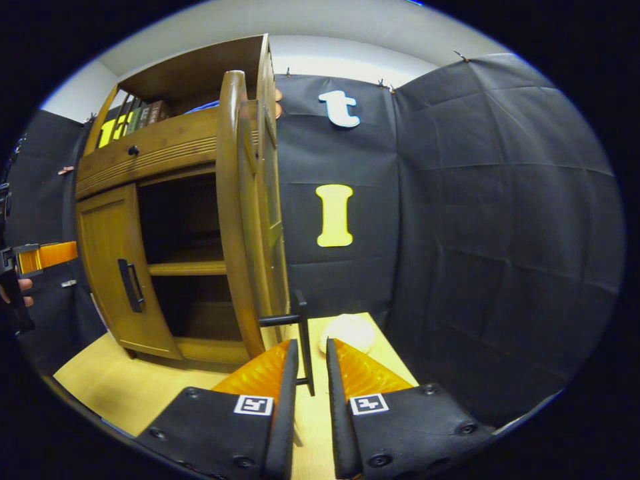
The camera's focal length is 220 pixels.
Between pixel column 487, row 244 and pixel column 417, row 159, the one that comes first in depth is pixel column 487, row 244.
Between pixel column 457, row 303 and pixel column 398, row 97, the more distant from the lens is pixel column 398, row 97.
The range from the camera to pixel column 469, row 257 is 0.647 meters.
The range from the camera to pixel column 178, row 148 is 0.312 meters.
